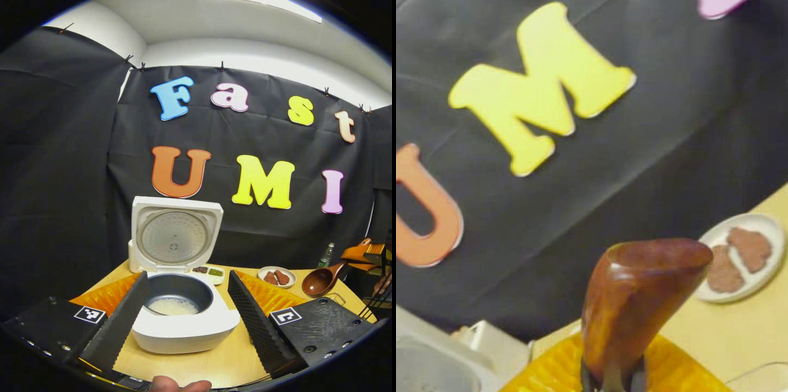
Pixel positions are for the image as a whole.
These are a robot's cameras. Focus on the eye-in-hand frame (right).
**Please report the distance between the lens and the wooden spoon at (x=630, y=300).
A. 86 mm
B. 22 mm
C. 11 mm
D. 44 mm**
A

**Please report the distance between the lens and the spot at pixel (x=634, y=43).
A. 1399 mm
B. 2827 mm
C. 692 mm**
C

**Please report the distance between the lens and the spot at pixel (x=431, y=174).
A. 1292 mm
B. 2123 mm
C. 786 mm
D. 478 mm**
C

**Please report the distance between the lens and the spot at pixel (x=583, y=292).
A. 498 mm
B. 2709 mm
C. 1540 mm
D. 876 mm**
D

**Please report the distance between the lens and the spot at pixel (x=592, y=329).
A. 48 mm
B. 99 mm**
B

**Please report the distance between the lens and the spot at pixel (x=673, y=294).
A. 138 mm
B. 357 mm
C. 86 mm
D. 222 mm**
C

